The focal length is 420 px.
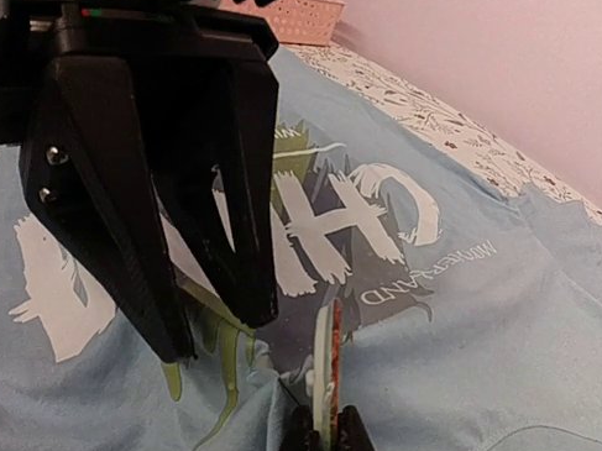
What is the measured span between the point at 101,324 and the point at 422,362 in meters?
0.154

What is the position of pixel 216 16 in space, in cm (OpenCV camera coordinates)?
(-2.8, -6.8, 12.6)

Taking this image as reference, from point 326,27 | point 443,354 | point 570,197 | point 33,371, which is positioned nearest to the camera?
point 33,371

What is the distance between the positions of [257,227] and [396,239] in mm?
178

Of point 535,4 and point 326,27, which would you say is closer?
point 535,4

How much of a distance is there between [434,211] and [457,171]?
9.1 cm

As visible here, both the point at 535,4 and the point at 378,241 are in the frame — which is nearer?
the point at 378,241

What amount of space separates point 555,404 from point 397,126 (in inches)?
12.49

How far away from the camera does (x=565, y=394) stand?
0.197 meters

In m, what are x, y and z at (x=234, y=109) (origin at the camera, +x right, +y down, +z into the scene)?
(-0.019, -0.033, 0.116)

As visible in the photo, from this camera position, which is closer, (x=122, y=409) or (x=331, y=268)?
(x=122, y=409)

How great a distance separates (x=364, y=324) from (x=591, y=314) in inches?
7.74

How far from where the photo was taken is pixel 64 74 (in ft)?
0.272

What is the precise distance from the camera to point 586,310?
0.873 feet

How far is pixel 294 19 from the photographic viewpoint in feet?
1.970

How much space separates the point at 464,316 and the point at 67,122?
222mm

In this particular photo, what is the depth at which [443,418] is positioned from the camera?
0.172 metres

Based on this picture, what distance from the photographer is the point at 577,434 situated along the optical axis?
0.573ft

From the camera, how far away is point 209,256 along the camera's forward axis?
0.134 m

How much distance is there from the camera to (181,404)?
140mm

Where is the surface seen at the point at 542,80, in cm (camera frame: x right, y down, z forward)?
(33.0, -19.7, 48.9)

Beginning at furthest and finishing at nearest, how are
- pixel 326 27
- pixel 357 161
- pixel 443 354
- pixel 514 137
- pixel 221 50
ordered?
pixel 326 27, pixel 514 137, pixel 357 161, pixel 443 354, pixel 221 50

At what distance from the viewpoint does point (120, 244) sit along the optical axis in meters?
0.097
